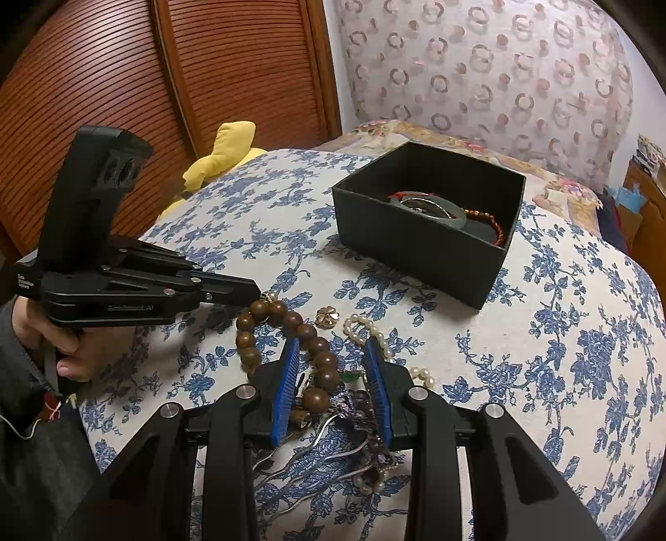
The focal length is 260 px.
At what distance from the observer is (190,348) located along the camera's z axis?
0.17 meters

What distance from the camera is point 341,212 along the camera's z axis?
0.19m

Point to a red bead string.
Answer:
(492, 222)

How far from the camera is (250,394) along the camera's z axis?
7.7 centimetres

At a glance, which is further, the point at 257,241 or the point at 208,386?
the point at 257,241

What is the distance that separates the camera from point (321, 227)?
0.786ft

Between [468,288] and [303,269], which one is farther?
[303,269]

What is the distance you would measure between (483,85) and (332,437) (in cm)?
207.0

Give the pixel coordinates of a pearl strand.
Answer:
[370,328]

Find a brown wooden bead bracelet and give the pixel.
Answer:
(308, 333)

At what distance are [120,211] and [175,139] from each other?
302 millimetres

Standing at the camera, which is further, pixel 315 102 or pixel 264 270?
pixel 315 102

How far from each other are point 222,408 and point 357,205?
149 millimetres

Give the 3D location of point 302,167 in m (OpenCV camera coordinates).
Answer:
(-0.043, -0.168, 0.351)

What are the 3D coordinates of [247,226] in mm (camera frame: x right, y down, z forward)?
(-92, -60, 265)

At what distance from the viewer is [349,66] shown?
62.63 inches

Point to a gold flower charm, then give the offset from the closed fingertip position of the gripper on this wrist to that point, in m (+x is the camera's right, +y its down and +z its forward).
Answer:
(326, 317), offset (-0.005, -0.013, 0.039)

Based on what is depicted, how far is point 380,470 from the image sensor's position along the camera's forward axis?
101mm

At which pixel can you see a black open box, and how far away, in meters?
(428, 220), 0.139 meters

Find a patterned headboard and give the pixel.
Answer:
[478, 75]

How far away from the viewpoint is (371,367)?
10.1cm

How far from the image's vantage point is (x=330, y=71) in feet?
5.18

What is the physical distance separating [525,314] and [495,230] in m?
0.09
